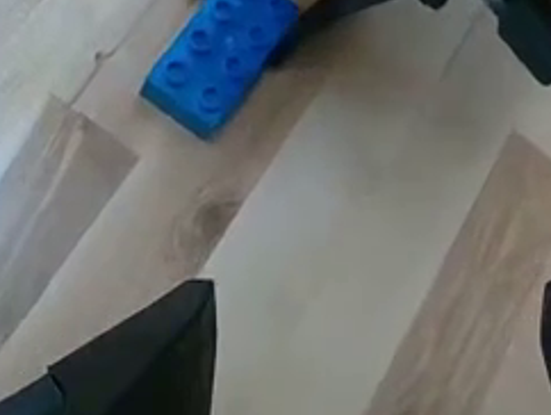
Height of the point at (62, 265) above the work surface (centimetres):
0
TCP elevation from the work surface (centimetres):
18
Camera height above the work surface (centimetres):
28
